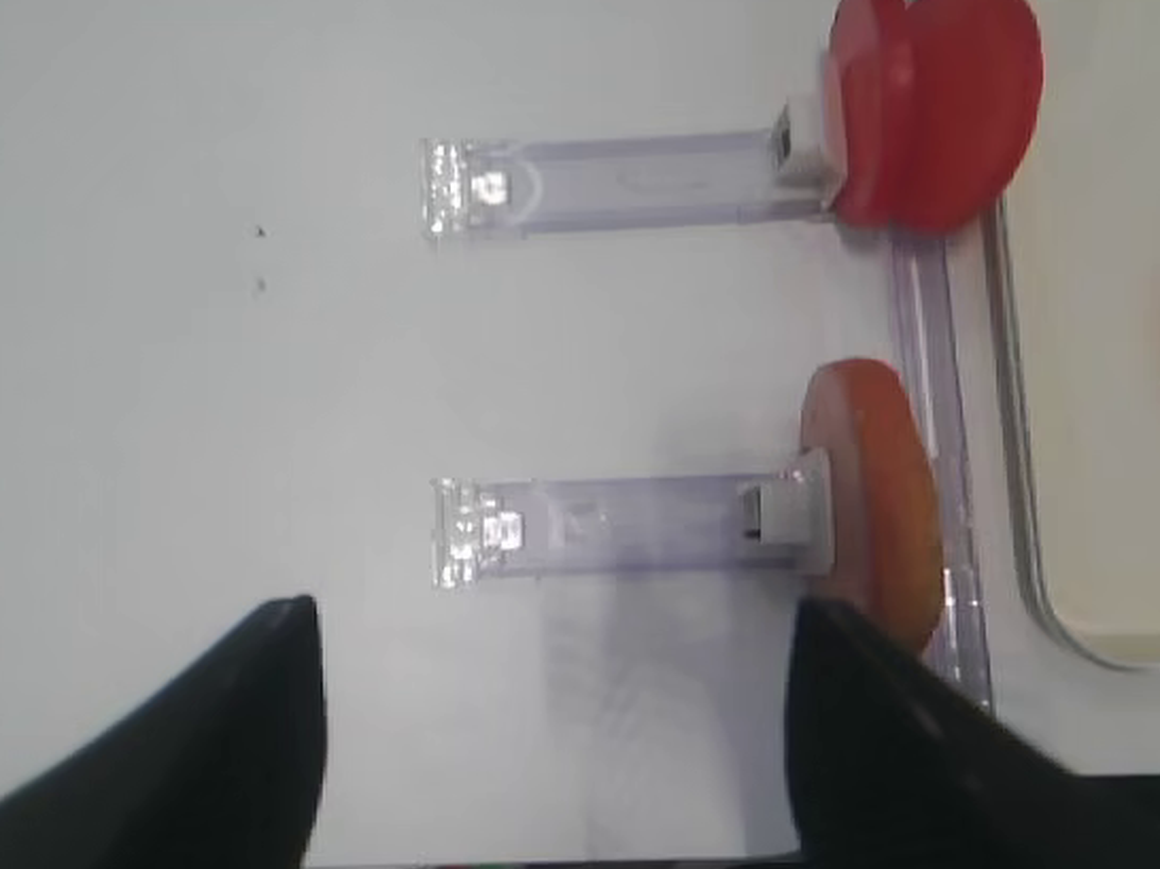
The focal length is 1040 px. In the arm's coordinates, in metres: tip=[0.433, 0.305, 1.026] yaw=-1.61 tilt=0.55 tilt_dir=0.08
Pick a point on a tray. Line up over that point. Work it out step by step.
Tray: at (1116, 194)
Going straight down, the gripper lands at: (597, 594)
Error right in the picture ~ 0.189 m
Error up in the picture ~ 0.142 m
Picture right, in the arm's axes = (cos(yaw), sin(yaw)) = (cos(-1.61), sin(-1.61)) = (-0.039, -0.999)
Picture up, in the arm's axes = (-sin(yaw), cos(yaw)) = (0.999, -0.039)
Move = error right * picture right + error up * picture up = 0.189 * (-0.039, -0.999) + 0.142 * (0.999, -0.039) = (0.134, -0.194) m
Target = tip + move = (0.433, 0.305) + (0.134, -0.194) = (0.567, 0.111) m
Distance to move = sqrt(0.134**2 + (-0.194)**2) = 0.236 m
Lined up to begin with (within 0.02 m)? 0.236 >= 0.02, so no
